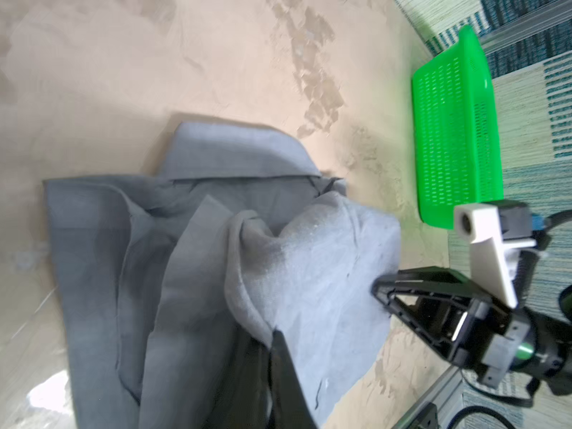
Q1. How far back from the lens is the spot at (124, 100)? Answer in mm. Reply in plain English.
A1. 151 mm or so.

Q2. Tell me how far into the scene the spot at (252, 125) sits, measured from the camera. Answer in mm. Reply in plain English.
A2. Estimated at 224 mm.

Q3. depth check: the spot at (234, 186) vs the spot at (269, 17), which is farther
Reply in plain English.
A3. I'd go with the spot at (269, 17).

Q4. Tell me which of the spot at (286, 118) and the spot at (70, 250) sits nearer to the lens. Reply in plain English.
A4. The spot at (70, 250) is closer to the camera.

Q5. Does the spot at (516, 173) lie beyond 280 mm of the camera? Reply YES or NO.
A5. YES

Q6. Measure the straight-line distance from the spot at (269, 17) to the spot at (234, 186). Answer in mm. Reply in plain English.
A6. 181 mm

